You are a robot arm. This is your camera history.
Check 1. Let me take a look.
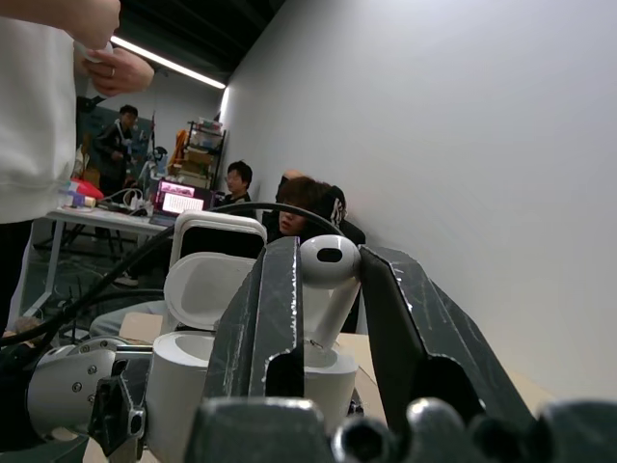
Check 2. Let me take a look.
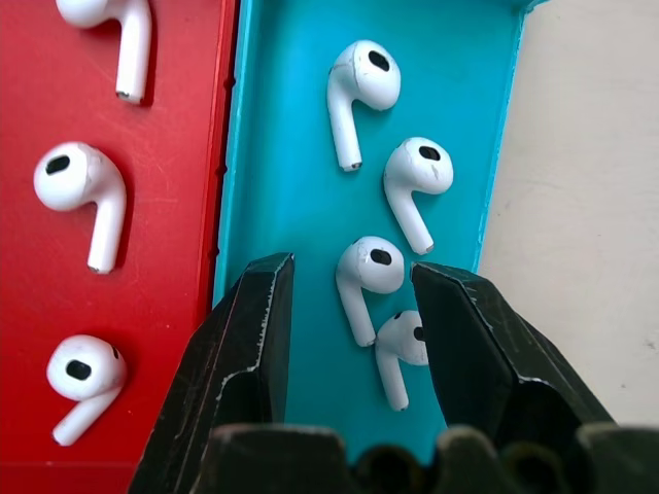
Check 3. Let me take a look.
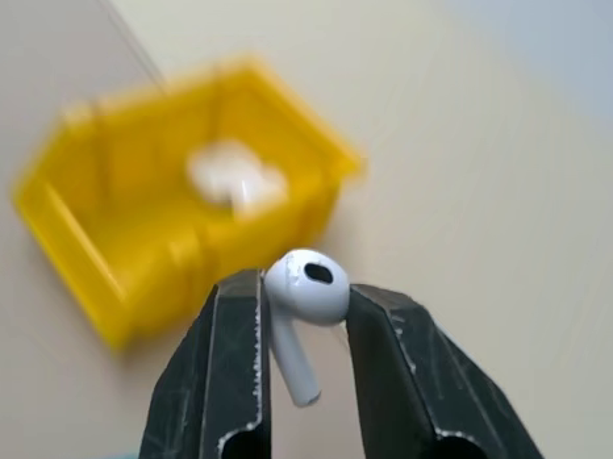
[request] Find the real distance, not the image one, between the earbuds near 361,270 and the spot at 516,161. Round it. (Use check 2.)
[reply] 6 cm
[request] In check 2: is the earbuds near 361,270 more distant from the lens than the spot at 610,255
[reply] No
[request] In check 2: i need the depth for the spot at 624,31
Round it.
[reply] 12 cm
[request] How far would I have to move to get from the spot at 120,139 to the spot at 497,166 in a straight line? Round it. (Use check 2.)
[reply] 10 cm
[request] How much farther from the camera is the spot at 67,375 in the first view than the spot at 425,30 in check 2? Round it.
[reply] 12 cm
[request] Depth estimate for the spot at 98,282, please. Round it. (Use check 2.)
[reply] 10 cm
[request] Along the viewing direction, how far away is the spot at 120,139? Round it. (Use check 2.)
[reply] 10 cm
